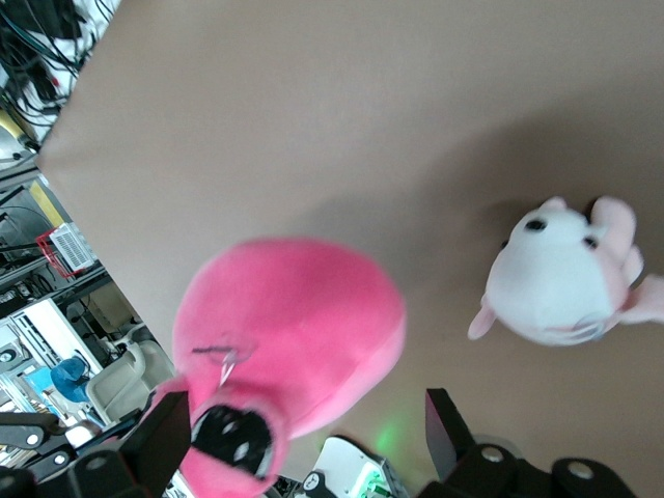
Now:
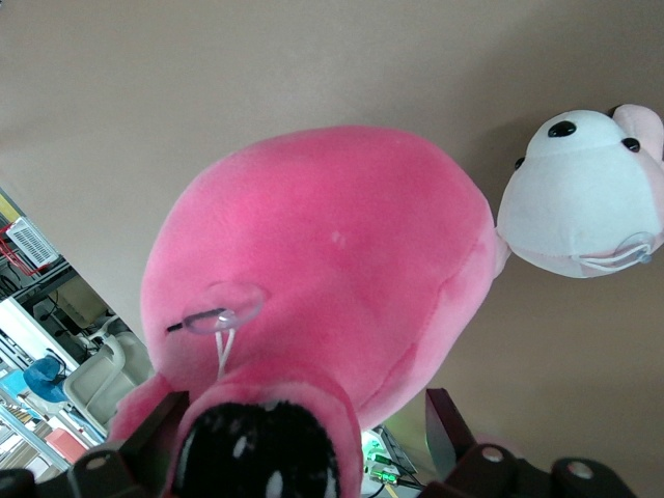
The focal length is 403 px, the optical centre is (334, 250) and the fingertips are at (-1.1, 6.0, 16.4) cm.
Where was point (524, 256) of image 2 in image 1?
[505, 320]
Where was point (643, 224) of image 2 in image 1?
[596, 308]
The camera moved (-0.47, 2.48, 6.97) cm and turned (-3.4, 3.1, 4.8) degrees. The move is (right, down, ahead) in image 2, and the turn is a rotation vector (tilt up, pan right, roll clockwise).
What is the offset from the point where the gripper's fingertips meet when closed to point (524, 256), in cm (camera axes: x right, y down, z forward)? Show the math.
Match in image 1: (505, 320)
Lens distortion: small
With the camera's turn undone = (505, 320) rotated by (3.4, -3.1, -4.8) degrees = (483, 281)
Shift in x = 483 - 524 = -41 px
Pixels from centre = 483 - 334 = 149 px
Depth = (focal length · move right - pixels from centre · move ahead) / shift = (403 · (-0.47) - 149 · 6.97) / (-41) = (-189.41 - 1038.53) / (-41) = -1227.94 / (-41) = 29.9 cm
Right of the camera ≈ 14.3 cm
Down from the camera ≈ 0.5 cm
Offset = (right, down, depth) - fingertips = (14.3, 0.5, 29.9) - (-1.1, 6.0, 16.4) = (15.4, -5.5, 13.5) cm
Between the fingers? no
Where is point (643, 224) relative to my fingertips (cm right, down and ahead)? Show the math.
Match in image 1: (596, 308)
Lens distortion: small
With the camera's turn undone = (596, 308) rotated by (3.4, -3.1, -4.8) degrees = (568, 262)
Shift in x = 568 - 643 = -75 px
Pixels from centre = 568 - 334 = 234 px
Depth = (focal length · move right - pixels from centre · move ahead) / shift = (403 · (-0.47) - 234 · 6.97) / (-75) = (-189.41 - 1630.98) / (-75) = -1820.39 / (-75) = 24.3 cm
Right of the camera ≈ 18.9 cm
Down from the camera ≈ -1.6 cm
Offset = (right, down, depth) - fingertips = (18.9, -1.6, 24.3) - (-1.1, 6.0, 16.4) = (20.0, -7.6, 7.9) cm
Between the fingers? no
